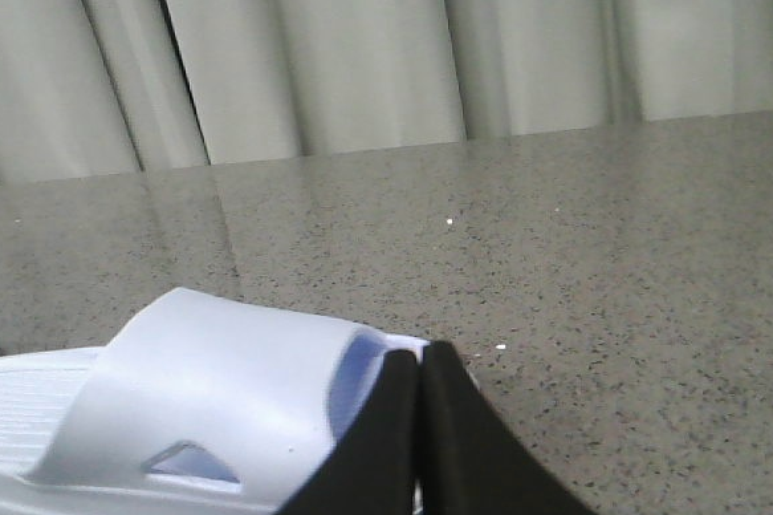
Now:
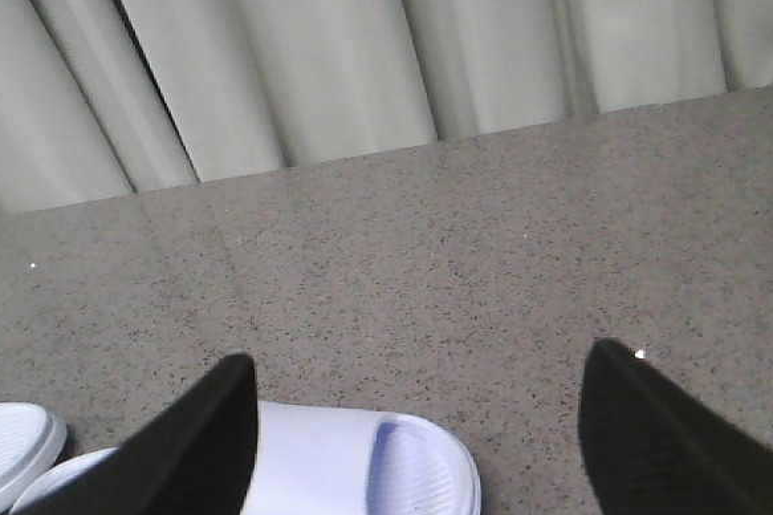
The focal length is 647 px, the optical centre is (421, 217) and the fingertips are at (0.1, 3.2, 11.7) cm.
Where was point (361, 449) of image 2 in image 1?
[330, 347]
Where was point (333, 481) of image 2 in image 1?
[292, 375]
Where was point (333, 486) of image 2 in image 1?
[291, 379]
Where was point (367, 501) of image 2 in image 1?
[330, 399]
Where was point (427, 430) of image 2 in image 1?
[418, 346]
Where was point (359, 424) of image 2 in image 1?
[334, 327]
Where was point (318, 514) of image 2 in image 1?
[262, 403]
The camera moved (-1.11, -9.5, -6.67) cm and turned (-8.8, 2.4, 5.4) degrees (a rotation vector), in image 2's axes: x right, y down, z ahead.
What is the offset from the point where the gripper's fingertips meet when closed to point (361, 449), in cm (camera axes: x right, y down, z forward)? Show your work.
Match in image 1: (330, 347)
Lens distortion: small
Corrected for the turn = (330, 347) rotated by (8.8, -2.4, -5.4) degrees = (312, 256)
Disparity in y = 256 − 449 = -193 px
Pixels from centre = 256 − 217 = 39 px
Depth = (focal length × move down − pixels from centre × move ahead) ÷ disparity = (647 × (-9.5) − 39 × (-6.67)) ÷ (-193) = (-6146.5 − (-260.13)) ÷ (-193) = -5886.37 ÷ (-193) = 30.5 cm
Right of the camera = (x − centre x) × depth ÷ focal length = (361 − 421) × 30.5 ÷ 647 = -2.8 cm
Down from the camera = (y − centre y) × depth ÷ focal length = (449 − 217) × 30.5 ÷ 647 = 10.9 cm
From the fingertips = (right, down, depth) − fingertips = (-2.8, 10.9, 30.5) − (0.1, 3.2, 11.7) = (-2.9, 7.7, 18.8) cm
Would closing now pinch that exact spot? no
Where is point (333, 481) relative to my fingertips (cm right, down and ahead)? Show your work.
Match in image 1: (292, 375)
Lens distortion: small
Corrected for the turn = (292, 375) rotated by (8.8, -2.4, -5.4) degrees = (278, 286)
Disparity in y = 286 − 481 = -195 px
Pixels from centre = 286 − 217 = 69 px
Depth = (focal length × move down − pixels from centre × move ahead) ÷ disparity = (647 × (-9.5) − 69 × (-6.67)) ÷ (-195) = (-6146.5 − (-460.23)) ÷ (-195) = -5686.27 ÷ (-195) = 29.2 cm
Right of the camera = (x − centre x) × depth ÷ focal length = (333 − 421) × 29.2 ÷ 647 = -4.0 cm
Down from the camera = (y − centre y) × depth ÷ focal length = (481 − 217) × 29.2 ÷ 647 = 11.9 cm
From the fingertips = (right, down, depth) − fingertips = (-4.0, 11.9, 29.2) − (0.1, 3.2, 11.7) = (-4.1, 8.7, 17.5) cm
Would closing now pinch that exact spot? no
